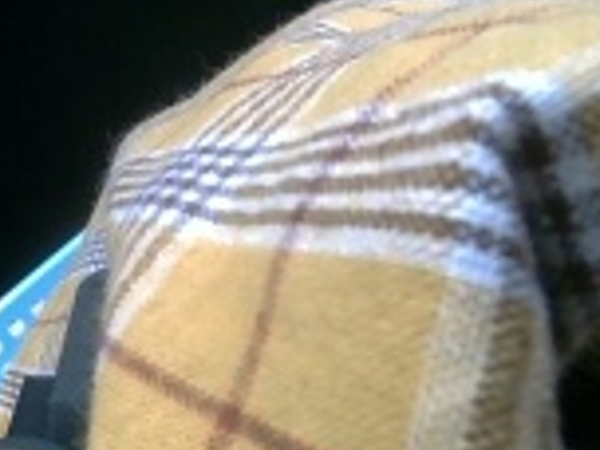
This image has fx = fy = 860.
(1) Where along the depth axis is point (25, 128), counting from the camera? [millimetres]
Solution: 1279mm
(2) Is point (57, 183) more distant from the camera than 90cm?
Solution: yes
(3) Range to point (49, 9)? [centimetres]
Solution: 127.7cm
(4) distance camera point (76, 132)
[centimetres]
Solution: 134.5cm
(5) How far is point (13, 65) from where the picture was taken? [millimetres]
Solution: 1249mm
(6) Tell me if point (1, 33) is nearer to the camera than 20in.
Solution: no
